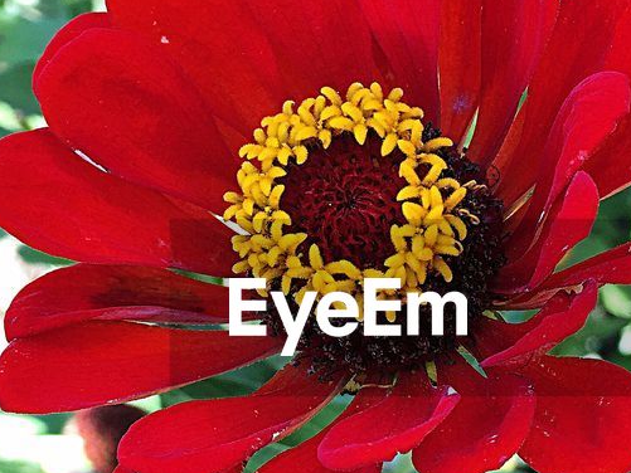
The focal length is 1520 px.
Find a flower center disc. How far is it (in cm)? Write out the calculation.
Pixel: (363, 215)
Opposite edges: (270, 116), (472, 312)
Size in the image = sqrt((472 - 270)^2 + (312 - 116)^2) = 281 px
Physical size ≈ 2.6 cm
Distance from the camera = focal length * physical size / size in the image = 1520 * 2.6 / 281 = 14.1 cm
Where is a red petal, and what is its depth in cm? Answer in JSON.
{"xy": [115, 365], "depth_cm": 12.8}
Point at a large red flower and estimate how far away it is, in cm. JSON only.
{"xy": [344, 181], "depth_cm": 13.8}
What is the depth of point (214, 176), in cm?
14.1
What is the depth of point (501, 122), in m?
0.14
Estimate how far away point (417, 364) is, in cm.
13.5
